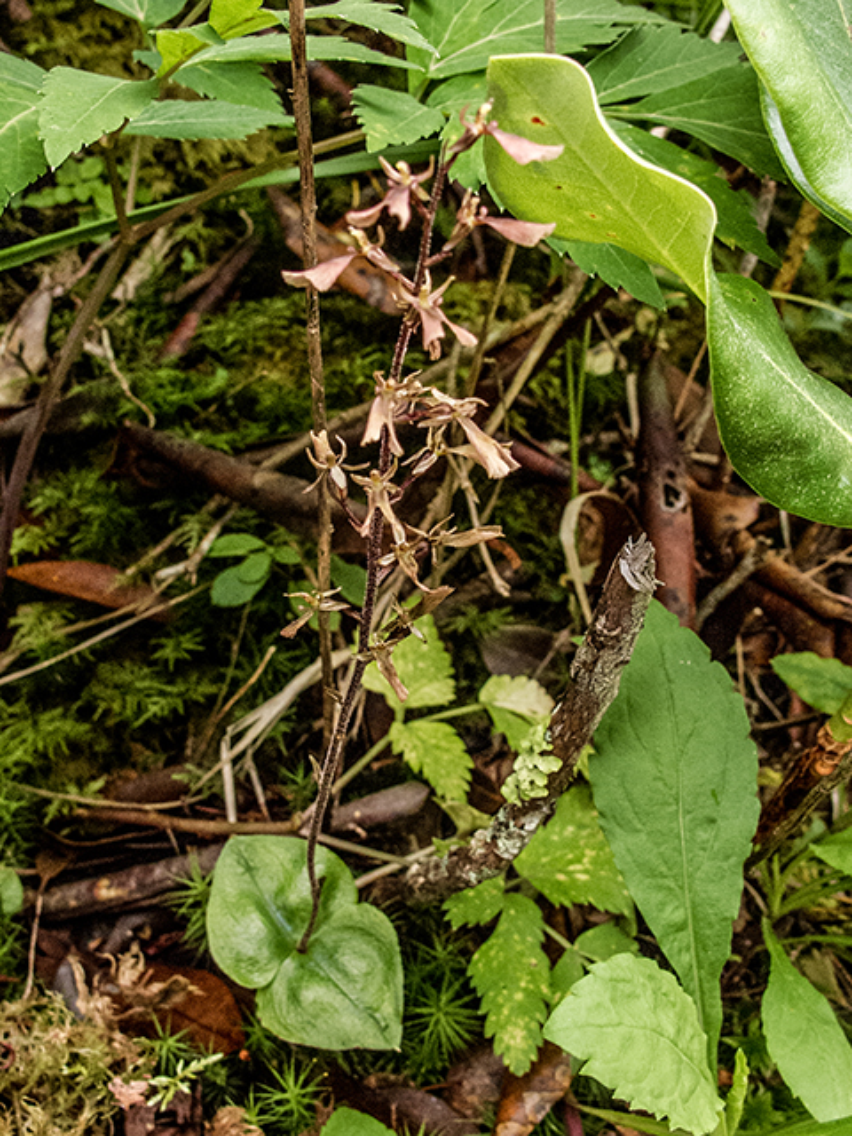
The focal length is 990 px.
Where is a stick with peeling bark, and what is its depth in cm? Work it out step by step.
Pixel: (565, 732)
Edges: (430, 902), (650, 544)
Apparent size = sqrt((650 - 430)**2 + (902 - 544)**2) = 420 px
Real size ~ 8.8 cm
Distance = focal length * real size / apparent size = 990 * 8.8 / 420 = 20.7 cm
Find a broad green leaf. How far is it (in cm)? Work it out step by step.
Pixel: (678, 799)
Edges: (661, 604), (710, 1058)
Apparent size = sqrt((710 - 661)**2 + (1058 - 604)**2) = 457 px
Real size ~ 11.4 cm
Distance = focal length * real size / apparent size = 990 * 11.4 / 457 = 24.7 cm
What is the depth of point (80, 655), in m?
0.309
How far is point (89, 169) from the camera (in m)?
0.344
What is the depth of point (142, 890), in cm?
28.0
